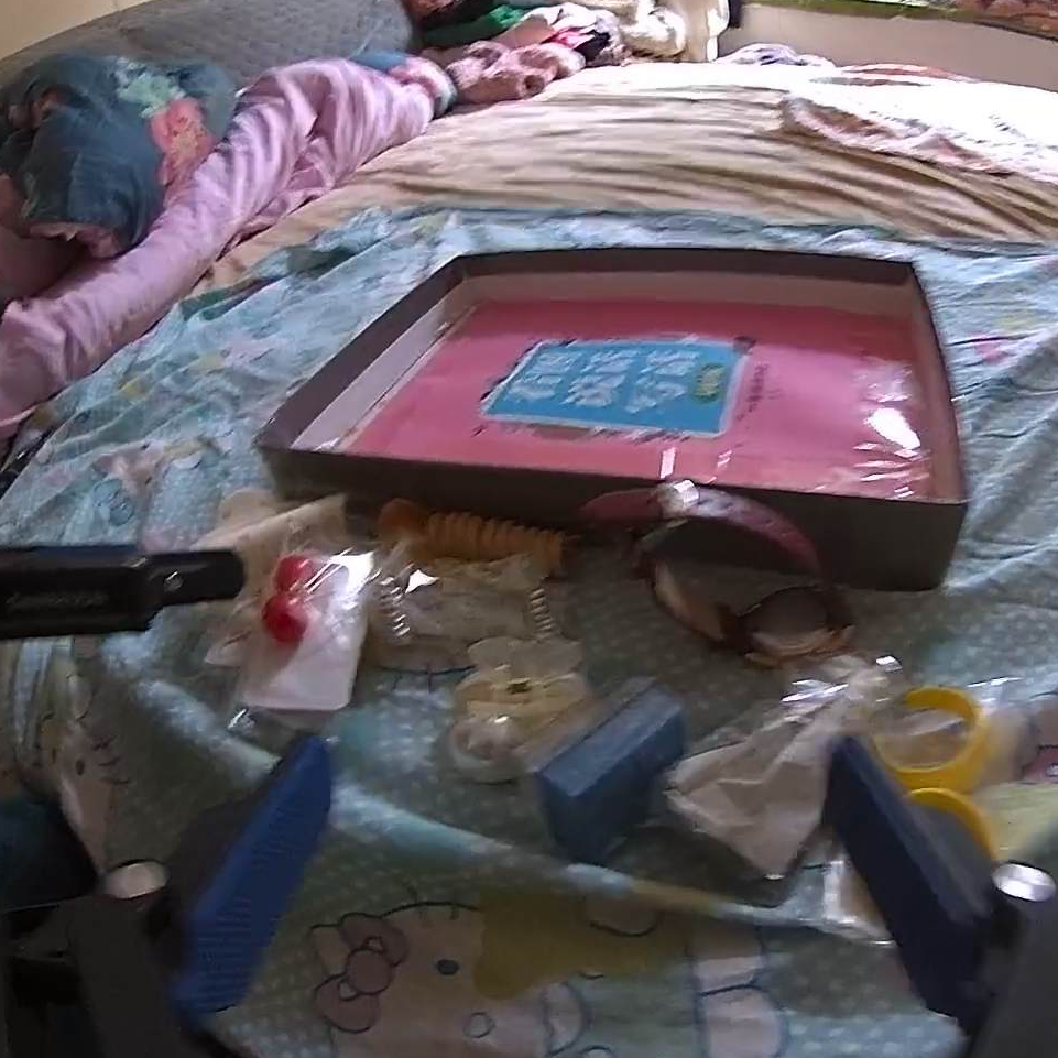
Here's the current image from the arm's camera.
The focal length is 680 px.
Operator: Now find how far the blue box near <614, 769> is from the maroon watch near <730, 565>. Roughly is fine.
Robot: roughly 107 mm
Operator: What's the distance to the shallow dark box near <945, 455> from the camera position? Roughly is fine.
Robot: roughly 238 mm
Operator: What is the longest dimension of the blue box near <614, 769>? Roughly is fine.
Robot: roughly 48 mm
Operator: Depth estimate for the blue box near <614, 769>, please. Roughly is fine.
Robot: roughly 159 mm
